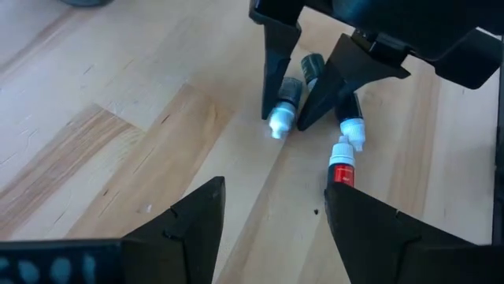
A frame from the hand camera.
- measured depth of the small bottle at (284, 111): 19 cm.
- the white cap at (352, 127) width, estimated: 2 cm.
- length of the small bottle at (284, 111): 5 cm.
- distance from camera to the white cap at (352, 127): 20 cm.
